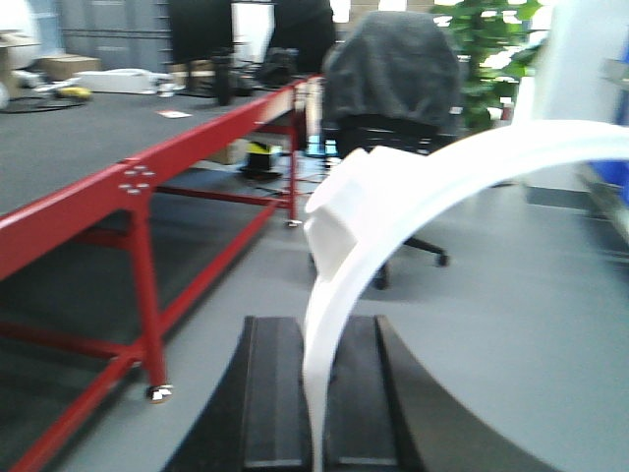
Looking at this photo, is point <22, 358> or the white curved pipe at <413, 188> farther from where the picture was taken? point <22, 358>
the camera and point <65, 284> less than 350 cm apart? yes
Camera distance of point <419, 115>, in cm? around 215.1 cm
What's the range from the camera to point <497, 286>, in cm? around 214.0 cm
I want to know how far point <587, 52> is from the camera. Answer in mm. around 2561 mm
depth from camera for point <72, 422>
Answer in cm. around 131.1 cm
